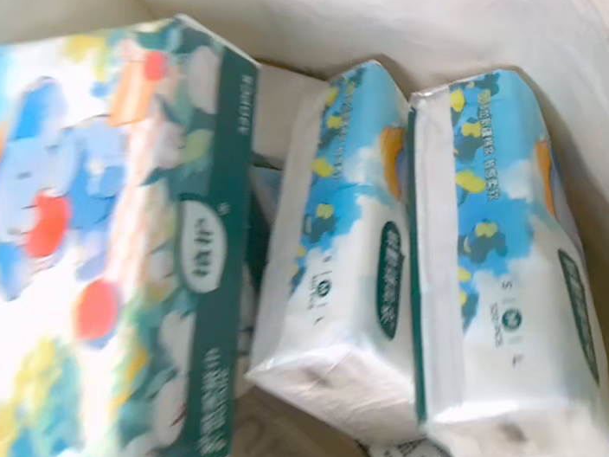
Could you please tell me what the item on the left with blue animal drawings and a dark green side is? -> A colourful printed package
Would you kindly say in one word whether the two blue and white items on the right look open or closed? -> Closed
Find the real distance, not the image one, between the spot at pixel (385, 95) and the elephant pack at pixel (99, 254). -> 13.3 cm
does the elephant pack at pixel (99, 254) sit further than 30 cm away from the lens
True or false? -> false
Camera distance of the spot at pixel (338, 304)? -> 20.8 cm
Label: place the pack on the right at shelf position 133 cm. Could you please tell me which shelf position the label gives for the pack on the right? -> The label gives a shelf position of 133 cm.
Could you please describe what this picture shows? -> A slightly blurry view shows a colourful package with a dark green side next to two blue and white wrapped packs, all inside a pale container or bag.
